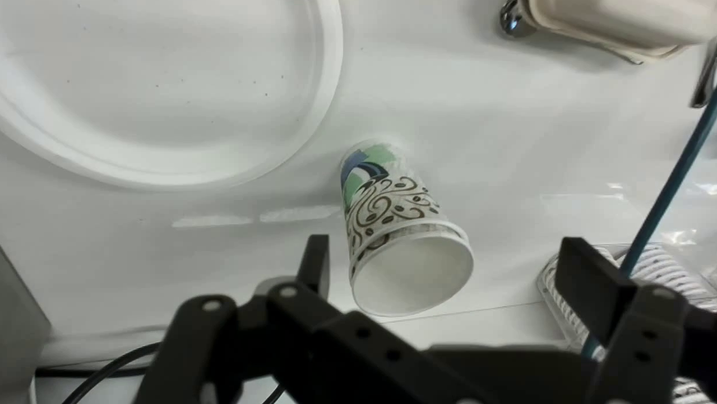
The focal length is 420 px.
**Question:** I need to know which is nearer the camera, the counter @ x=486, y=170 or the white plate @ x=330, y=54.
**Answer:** The white plate.

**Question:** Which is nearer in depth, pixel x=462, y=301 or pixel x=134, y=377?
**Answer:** Pixel x=134, y=377.

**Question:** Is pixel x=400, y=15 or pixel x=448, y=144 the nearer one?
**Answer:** Pixel x=400, y=15.

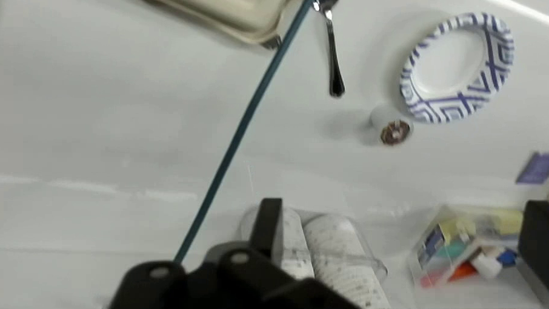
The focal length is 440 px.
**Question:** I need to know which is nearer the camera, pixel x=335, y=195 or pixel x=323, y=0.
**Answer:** Pixel x=323, y=0.

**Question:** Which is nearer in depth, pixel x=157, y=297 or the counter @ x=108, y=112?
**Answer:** Pixel x=157, y=297.

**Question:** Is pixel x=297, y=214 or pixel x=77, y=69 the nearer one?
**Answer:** Pixel x=77, y=69.

